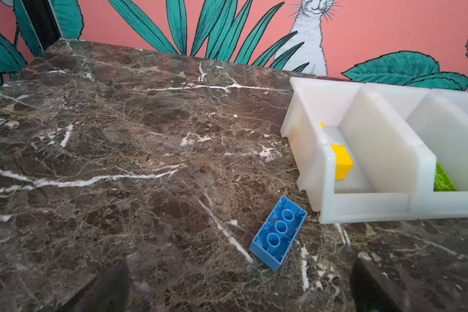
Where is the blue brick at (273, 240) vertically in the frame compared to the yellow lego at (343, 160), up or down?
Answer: Down
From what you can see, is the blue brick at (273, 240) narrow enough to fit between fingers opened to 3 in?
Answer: Yes
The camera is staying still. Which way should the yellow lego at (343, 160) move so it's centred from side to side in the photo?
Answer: Left
